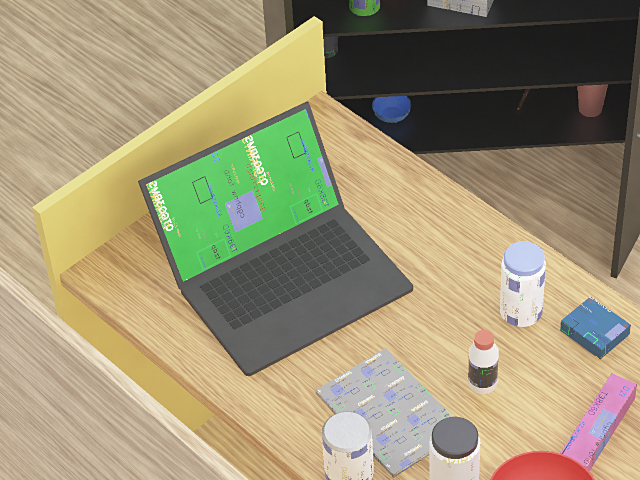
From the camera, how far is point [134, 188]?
3.15 m

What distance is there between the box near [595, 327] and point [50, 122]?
1.76 m

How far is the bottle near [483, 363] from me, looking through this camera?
2.87 m

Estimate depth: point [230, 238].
3.10 m

